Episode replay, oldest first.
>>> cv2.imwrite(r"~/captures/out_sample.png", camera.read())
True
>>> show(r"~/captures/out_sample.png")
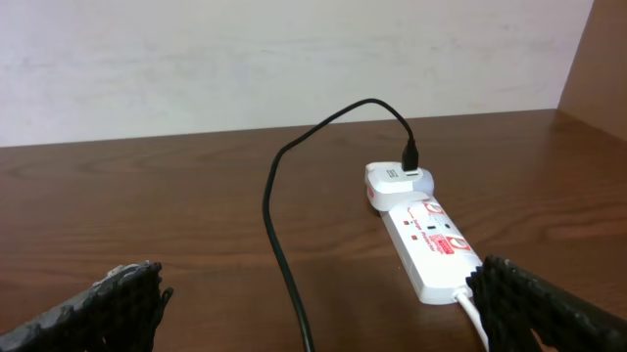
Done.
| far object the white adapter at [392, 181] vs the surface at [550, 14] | The surface at [550, 14]. |
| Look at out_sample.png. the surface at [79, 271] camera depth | 0.322 meters. |
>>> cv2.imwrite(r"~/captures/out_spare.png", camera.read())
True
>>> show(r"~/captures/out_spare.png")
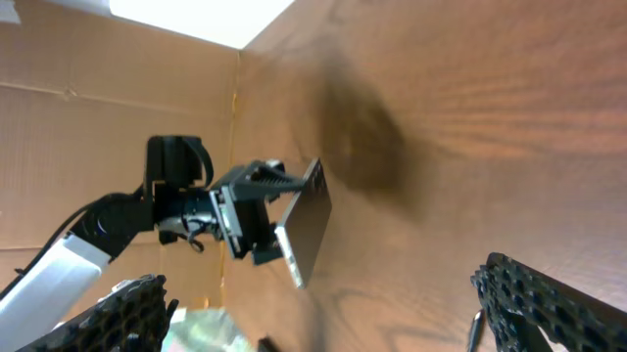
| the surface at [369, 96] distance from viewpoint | 0.446 meters. |
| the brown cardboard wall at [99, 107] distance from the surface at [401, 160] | 0.801 meters. |
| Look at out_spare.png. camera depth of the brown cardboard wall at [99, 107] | 0.818 meters. |
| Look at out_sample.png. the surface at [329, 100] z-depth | 0.605 meters. |
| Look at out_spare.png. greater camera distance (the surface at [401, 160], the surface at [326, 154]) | The surface at [326, 154]. |
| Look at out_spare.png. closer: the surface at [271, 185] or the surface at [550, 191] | The surface at [550, 191]. |
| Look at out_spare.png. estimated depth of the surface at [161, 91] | 0.886 meters. |
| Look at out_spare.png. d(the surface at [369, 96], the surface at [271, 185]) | 0.202 meters. |
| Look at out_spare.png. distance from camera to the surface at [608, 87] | 0.223 meters. |
